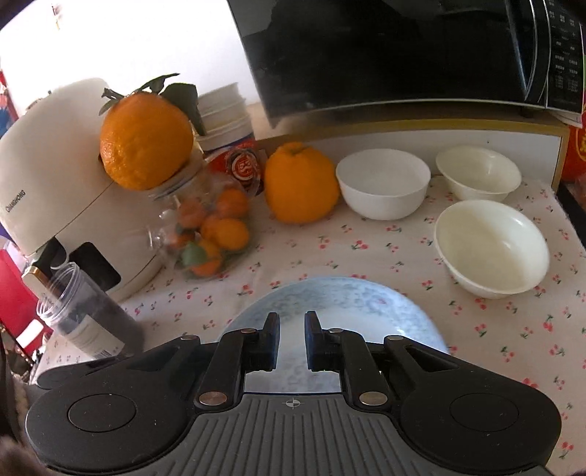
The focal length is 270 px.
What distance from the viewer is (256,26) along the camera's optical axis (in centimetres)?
22.5

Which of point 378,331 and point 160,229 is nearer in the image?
point 378,331

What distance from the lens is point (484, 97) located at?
22.3 cm

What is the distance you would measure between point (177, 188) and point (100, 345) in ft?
0.598

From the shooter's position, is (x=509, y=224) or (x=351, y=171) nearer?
(x=509, y=224)

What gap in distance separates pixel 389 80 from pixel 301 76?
0.100 meters

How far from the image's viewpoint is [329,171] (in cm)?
30.0

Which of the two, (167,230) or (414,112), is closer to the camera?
(167,230)

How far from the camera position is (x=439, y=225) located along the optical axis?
0.221m

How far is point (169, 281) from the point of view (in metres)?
0.331

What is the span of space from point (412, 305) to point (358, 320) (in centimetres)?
4.9

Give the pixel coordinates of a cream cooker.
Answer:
[55, 183]

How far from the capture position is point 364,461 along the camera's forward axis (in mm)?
35

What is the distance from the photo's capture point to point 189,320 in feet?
0.900

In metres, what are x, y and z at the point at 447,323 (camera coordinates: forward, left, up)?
(0.198, -0.128, -0.059)

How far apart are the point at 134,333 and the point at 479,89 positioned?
1.590 ft

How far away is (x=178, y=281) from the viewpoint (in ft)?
1.061

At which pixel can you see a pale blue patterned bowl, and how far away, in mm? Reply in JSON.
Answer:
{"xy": [341, 300], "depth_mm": 215}

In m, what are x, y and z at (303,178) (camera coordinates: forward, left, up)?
(0.287, -0.010, 0.080)
